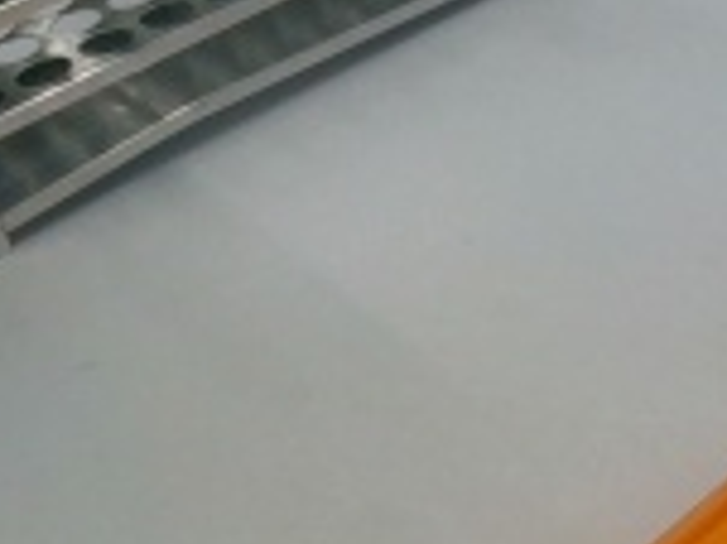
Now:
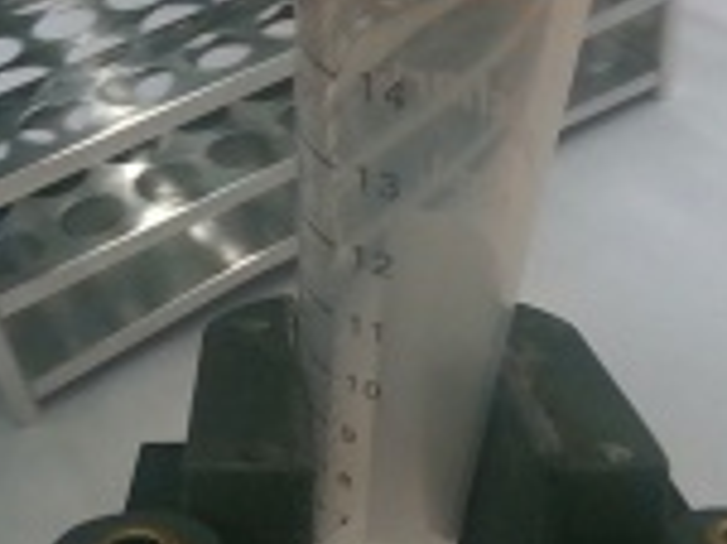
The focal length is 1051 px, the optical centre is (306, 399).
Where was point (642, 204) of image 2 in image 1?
[523, 49]
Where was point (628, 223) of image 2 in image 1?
[510, 64]
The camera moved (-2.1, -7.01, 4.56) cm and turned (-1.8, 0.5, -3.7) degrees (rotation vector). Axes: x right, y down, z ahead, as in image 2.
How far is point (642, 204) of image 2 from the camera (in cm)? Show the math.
In image 1: (523, 49)
Lens distortion: small
With the camera's turn undone = (523, 49) rotated by (1.8, -0.5, 3.7) degrees = (539, 27)
Parallax in y = 27 - 204 = -177 px
Pixels from centre = 27 - 399 = -372 px
Depth = (focal length * move down - pixels from centre * move ahead) / parallax = (1051 * (-7.01) - (-372) * 4.56) / (-177) = (-7367.51 - (-1696.32)) / (-177) = -5671.19 / (-177) = 32.0 cm
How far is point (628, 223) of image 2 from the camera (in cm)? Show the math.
In image 1: (510, 64)
Lens distortion: small
With the camera's turn undone = (510, 64) rotated by (1.8, -0.5, 3.7) degrees = (525, 42)
Parallax in y = 42 - 223 = -181 px
Pixels from centre = 42 - 399 = -357 px
Depth = (focal length * move down - pixels from centre * move ahead) / parallax = (1051 * (-7.01) - (-357) * 4.56) / (-181) = (-7367.51 - (-1627.92)) / (-181) = -5739.59 / (-181) = 31.7 cm
